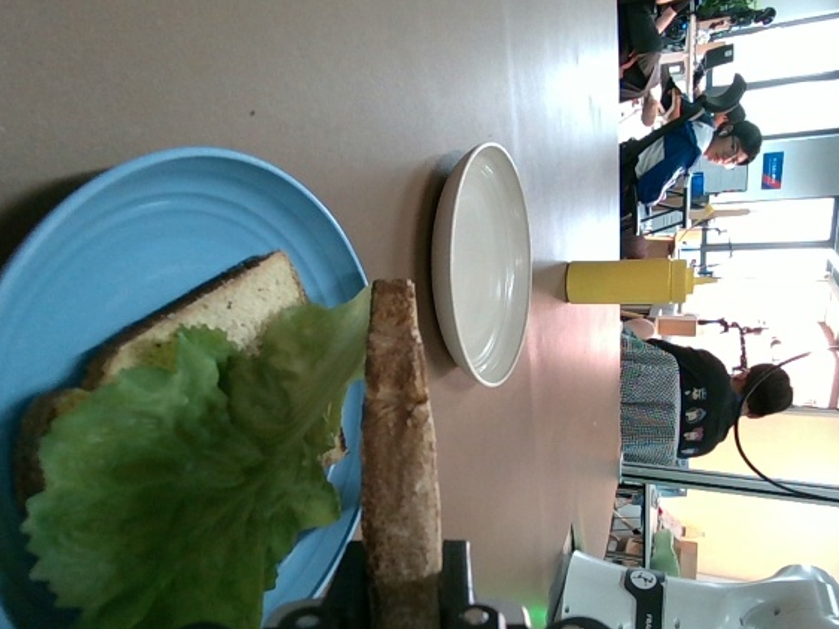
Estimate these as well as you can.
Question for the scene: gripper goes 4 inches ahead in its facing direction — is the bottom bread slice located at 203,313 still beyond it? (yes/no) no
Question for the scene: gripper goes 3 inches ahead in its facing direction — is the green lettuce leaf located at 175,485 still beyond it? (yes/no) no
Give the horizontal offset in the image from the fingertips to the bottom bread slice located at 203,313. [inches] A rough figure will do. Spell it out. left by three inches
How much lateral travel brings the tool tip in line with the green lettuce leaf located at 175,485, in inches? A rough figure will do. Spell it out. left by three inches
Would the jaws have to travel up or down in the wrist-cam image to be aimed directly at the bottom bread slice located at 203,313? up
